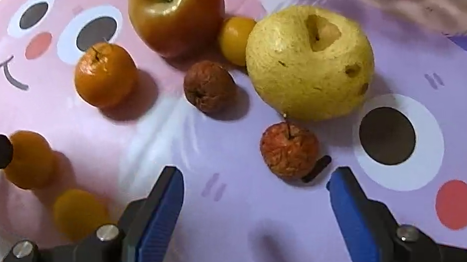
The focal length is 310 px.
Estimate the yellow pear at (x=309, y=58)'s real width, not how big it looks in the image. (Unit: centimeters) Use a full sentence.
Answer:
The real-world width of the yellow pear at (x=309, y=58) is close to 6.8 centimeters.
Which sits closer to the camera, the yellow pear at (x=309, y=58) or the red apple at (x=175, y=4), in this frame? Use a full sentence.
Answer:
Between the yellow pear at (x=309, y=58) and the red apple at (x=175, y=4), the one more in the foreground is the yellow pear.
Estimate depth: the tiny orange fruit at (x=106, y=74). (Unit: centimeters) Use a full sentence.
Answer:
The camera sees the tiny orange fruit at (x=106, y=74) at a depth of 17.5 centimeters.
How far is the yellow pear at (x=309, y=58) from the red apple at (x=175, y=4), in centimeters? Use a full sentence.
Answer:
Taking depth into account, the yellow pear at (x=309, y=58) and the red apple at (x=175, y=4) are 9.1 centimeters apart.
